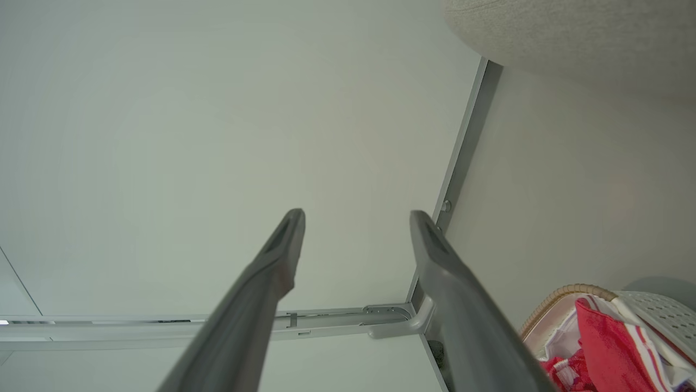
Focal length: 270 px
camera range to the surface at (106, 305): 78 centimetres.
nearer the camera, the surface at (625, 231) or the surface at (291, 23): The surface at (625, 231).
the surface at (388, 254)–the surface at (126, 190) distance: 72 centimetres.
the surface at (126, 190) distance from lens: 63 centimetres.
camera depth of the surface at (563, 116): 49 centimetres.
